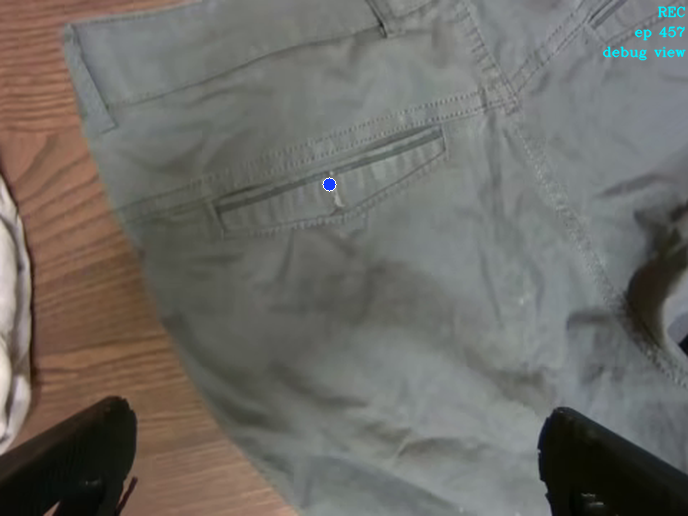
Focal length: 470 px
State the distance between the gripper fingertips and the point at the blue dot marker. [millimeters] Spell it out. One hundred ninety-three millimetres
